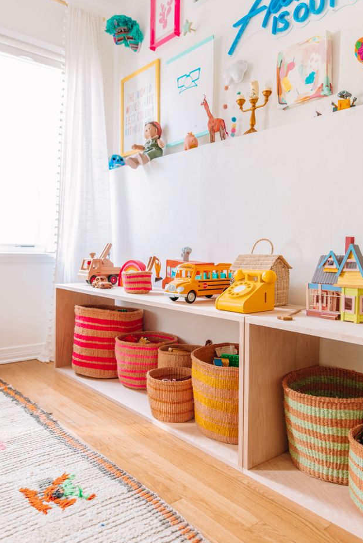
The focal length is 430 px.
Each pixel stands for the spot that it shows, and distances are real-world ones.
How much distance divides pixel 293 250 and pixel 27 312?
178 cm

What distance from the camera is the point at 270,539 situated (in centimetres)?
104

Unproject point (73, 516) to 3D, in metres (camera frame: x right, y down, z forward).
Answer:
(-0.28, 0.64, 1.13)

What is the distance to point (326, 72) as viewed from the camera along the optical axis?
1.58 meters

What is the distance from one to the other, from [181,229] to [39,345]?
1258 mm

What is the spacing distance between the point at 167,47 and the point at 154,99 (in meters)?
0.29

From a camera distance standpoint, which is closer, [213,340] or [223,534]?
[223,534]

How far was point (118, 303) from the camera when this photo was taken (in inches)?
107

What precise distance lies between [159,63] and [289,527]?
2364 mm

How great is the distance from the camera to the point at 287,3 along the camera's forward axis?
1732mm

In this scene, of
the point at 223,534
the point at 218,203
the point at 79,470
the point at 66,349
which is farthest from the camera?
the point at 66,349

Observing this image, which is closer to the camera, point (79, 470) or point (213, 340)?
point (79, 470)

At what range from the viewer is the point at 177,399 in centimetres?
164

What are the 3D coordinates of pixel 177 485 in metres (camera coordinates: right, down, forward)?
(-0.01, 0.63, 1.28)

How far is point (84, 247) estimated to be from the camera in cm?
272

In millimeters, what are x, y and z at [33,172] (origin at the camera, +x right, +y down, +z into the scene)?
(-942, -633, 2726)

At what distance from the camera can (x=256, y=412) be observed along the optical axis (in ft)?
4.40

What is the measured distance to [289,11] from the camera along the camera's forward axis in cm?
174

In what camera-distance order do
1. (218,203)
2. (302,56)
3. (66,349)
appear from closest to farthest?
(302,56) → (218,203) → (66,349)

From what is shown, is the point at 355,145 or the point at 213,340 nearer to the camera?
the point at 355,145

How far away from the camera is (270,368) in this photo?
1387 millimetres

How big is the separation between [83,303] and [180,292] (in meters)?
1.07

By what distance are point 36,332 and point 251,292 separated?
5.87ft
